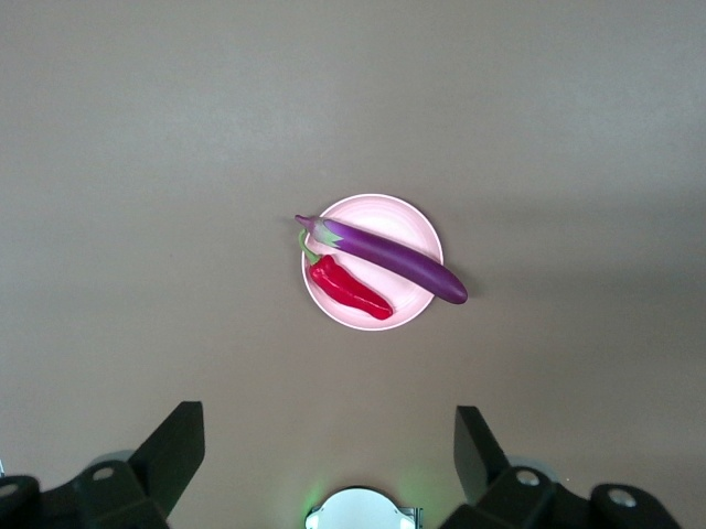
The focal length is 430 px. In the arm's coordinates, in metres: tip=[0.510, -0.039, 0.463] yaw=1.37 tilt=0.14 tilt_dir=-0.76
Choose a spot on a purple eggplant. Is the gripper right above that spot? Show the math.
Purple eggplant: pixel (383, 252)
Spot straight below the gripper: (371, 252)
Gap right in the image: about 0.014 m
Gap up in the image: about 0.000 m
Image right, in the arm's axes = (cos(yaw), sin(yaw)) = (cos(1.37), sin(1.37)) = (0.199, 0.980)
Image up, in the arm's axes = (-sin(yaw), cos(yaw)) = (-0.980, 0.199)
Move = gap right * image right + gap up * image up = 0.014 * (0.199, 0.980) + 0.000 * (-0.980, 0.199) = (0.003, 0.014) m
Target = tip + move = (0.510, -0.039) + (0.003, 0.014) = (0.513, -0.025) m
Distance to move = sqrt(0.003^2 + 0.014^2) = 0.014 m
Lined up (within 0.02 m)? 0.014 < 0.02, so yes
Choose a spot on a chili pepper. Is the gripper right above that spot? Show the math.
Chili pepper: pixel (334, 280)
Spot straight below the gripper: (371, 252)
Gap right in the image: about -0.054 m
Gap up in the image: about -0.043 m
Image right, in the arm's axes = (cos(yaw), sin(yaw)) = (cos(1.37), sin(1.37)) = (0.199, 0.980)
Image up, in the arm's axes = (-sin(yaw), cos(yaw)) = (-0.980, 0.199)
Move = gap right * image right + gap up * image up = -0.054 * (0.199, 0.980) + (-0.043) * (-0.980, 0.199) = (0.031, -0.061) m
Target = tip + move = (0.510, -0.039) + (0.031, -0.061) = (0.541, -0.100) m
Distance to move = sqrt(0.031^2 + (-0.061)^2) = 0.068 m
Lined up (within 0.02 m)? 0.068 >= 0.02, so no
